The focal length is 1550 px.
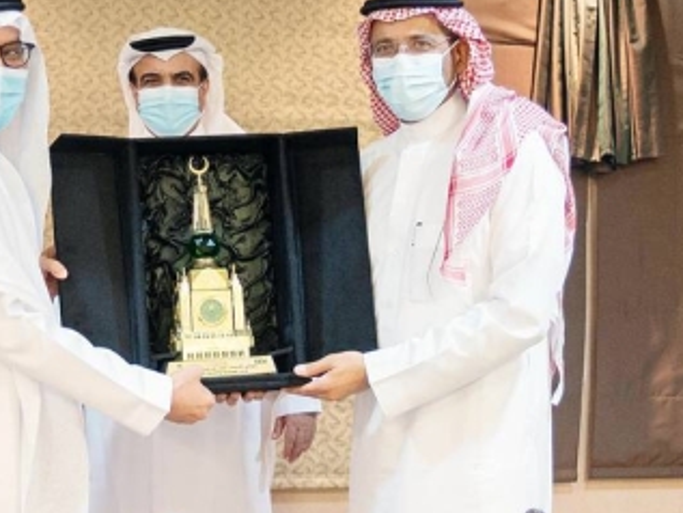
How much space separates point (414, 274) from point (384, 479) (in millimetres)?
434

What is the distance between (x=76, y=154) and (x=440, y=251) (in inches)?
31.1

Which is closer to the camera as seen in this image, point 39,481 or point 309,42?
point 39,481

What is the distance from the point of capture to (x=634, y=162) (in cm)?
498

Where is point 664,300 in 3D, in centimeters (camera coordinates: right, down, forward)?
(103, 14, 505)

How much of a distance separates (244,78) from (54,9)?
621mm

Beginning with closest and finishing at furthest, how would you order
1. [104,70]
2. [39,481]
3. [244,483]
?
[39,481] < [244,483] < [104,70]

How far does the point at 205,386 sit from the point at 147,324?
20 cm

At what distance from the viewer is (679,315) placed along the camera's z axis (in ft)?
16.6

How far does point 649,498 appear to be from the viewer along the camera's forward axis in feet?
16.7

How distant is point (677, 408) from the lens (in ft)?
16.6

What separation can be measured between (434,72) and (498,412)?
733 millimetres

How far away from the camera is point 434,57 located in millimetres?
3328

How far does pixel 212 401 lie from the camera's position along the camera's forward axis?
3.13m

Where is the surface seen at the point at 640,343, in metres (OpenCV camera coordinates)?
(0.95, 0.28, 5.02)

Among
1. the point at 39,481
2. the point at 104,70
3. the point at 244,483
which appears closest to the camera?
the point at 39,481

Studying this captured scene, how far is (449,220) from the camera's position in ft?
10.6

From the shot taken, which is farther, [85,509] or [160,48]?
[160,48]

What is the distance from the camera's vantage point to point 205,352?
3.19 m

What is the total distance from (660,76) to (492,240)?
2.00 m

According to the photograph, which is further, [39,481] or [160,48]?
[160,48]

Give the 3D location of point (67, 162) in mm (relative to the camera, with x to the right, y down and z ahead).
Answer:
(-567, -194, 3195)

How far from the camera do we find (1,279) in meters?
2.92
